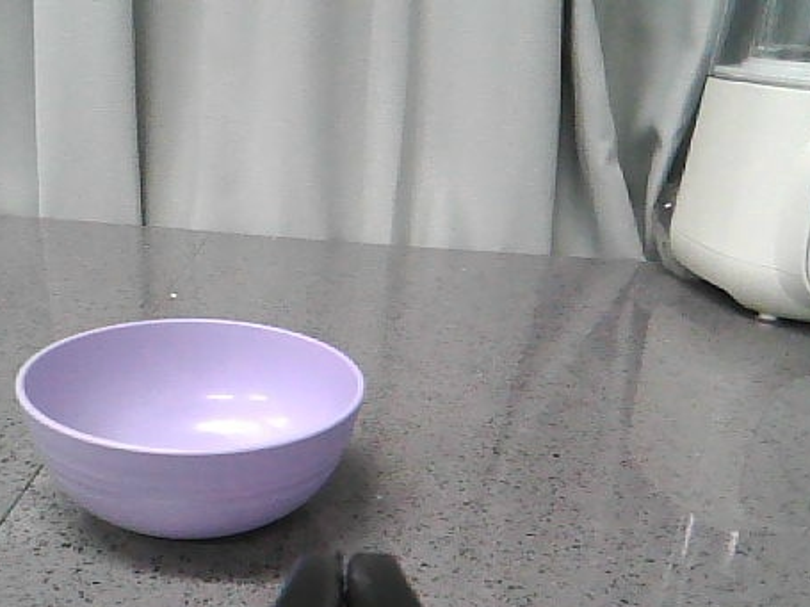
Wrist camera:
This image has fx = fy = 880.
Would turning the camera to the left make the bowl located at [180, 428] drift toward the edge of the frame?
no
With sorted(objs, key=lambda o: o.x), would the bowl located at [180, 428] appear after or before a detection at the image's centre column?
before
